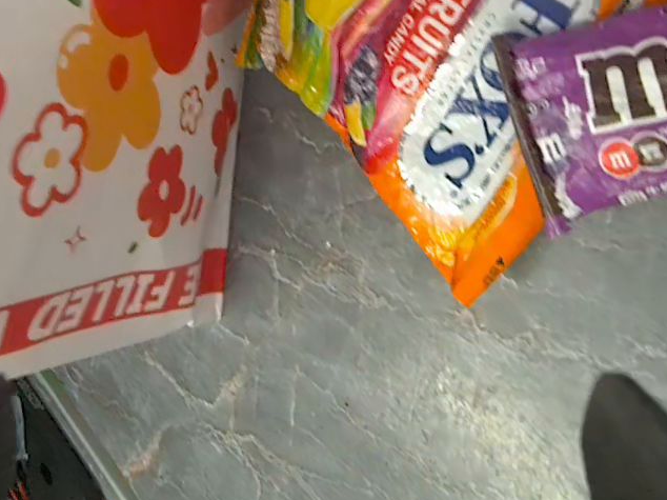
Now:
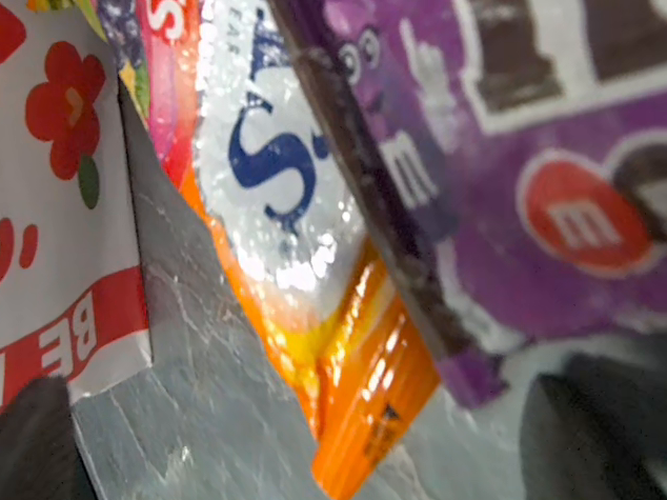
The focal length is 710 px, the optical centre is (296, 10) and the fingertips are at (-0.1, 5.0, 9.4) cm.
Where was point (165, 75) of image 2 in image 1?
[396, 109]
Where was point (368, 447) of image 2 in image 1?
[486, 278]
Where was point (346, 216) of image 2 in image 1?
[495, 176]
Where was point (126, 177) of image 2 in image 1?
[232, 186]
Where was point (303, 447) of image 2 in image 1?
[388, 331]
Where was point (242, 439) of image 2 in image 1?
[324, 345]
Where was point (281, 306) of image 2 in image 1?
[443, 221]
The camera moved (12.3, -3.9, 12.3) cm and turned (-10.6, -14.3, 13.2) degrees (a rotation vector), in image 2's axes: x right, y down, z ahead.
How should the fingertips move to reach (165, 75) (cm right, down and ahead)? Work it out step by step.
Match in image 1: (396, 109)
Lens distortion: small
With the camera's turn undone = (396, 109) rotated by (10.6, 14.3, -13.2) degrees = (592, -69)
Disparity in x = 592 - 165 = 427 px
Pixels from centre = 592 - 296 = 296 px
Depth = (focal length · move right - pixels from centre · move ahead) / disparity = (710 · 12.3 - 296 · 12.3) / 427 = (8733 - 3640.8) / 427 = 5092.2 / 427 = 11.9 cm
Right of the camera = (x - centre x) · depth / focal length = (165 - 296) · 11.9 / 710 = -2.2 cm
Down from the camera = (y - centre y) · depth / focal length = (75 - 10) · 11.9 / 710 = 1.1 cm
From the fingertips = (right, down, depth) - fingertips = (-2.2, 1.1, 11.9) - (-0.1, 5.0, 9.4) = (-2.1, -3.9, 2.5) cm
Is that point where the fingertips would close? no
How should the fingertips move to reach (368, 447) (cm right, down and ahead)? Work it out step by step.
Match in image 1: (486, 278)
Lens distortion: small
With the camera's turn undone = (486, 278) rotated by (10.6, 14.3, -13.2) degrees = (726, 84)
Disparity in y = 84 - 447 = -363 px
Pixels from centre = 84 - 10 = 74 px
Depth = (focal length · move down - pixels from centre · move ahead) / disparity = (710 · (-3.9) - 74 · 12.3) / (-363) = (-2769 - 910.2) / (-363) = -3679.2 / (-363) = 10.1 cm
Right of the camera ≈ 1.0 cm
Down from the camera ≈ 5.8 cm
From the fingertips = (right, down, depth) - fingertips = (1.0, 5.8, 10.1) - (-0.1, 5.0, 9.4) = (1.1, 0.8, 0.7) cm
Is that point where the fingertips would close? maybe
